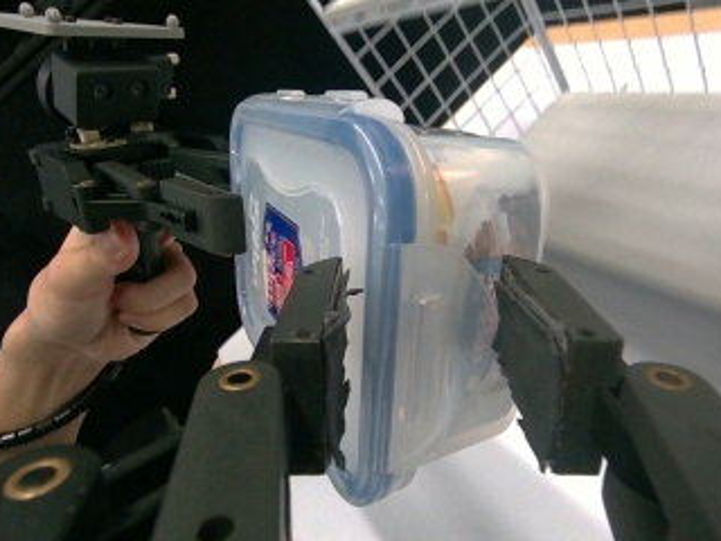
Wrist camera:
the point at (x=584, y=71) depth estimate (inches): 17.6
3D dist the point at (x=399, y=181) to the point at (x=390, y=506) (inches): 10.2
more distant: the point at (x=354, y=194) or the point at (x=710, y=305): point at (x=710, y=305)
